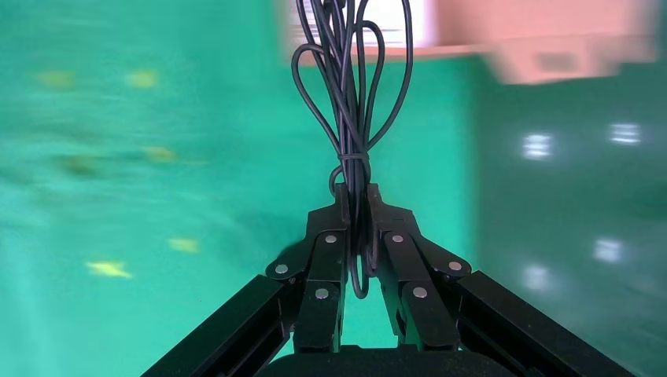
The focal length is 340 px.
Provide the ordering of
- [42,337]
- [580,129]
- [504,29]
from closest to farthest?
[42,337]
[504,29]
[580,129]

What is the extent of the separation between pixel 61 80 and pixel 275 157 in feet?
0.540

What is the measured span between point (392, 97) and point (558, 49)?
19.7 cm

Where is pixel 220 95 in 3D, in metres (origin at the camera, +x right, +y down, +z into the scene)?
(-0.096, -0.081, 0.287)

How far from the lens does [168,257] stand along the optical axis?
0.289 meters

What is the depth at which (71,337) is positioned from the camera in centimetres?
26.7

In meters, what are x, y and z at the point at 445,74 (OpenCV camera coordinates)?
(0.119, -0.129, 0.372)

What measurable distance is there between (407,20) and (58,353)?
0.418 meters

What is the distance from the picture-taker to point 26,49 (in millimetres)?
230

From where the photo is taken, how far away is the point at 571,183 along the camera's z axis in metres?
0.451

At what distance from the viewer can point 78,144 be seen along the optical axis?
25.0cm

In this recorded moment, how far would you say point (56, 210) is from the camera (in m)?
0.250

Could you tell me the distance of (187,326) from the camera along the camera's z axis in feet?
0.997

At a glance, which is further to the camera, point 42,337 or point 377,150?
point 377,150

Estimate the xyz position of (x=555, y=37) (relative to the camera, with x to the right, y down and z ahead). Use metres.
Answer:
(0.234, -0.165, 0.361)

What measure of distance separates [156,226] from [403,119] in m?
0.258

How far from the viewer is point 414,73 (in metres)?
0.361

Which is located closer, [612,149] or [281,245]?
[281,245]

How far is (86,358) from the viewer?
27.3cm

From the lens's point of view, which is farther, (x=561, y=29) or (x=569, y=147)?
(x=569, y=147)

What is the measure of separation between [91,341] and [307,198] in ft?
0.699

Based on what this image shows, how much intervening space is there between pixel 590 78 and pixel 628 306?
365 mm

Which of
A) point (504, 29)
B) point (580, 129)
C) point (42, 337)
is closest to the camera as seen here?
point (42, 337)
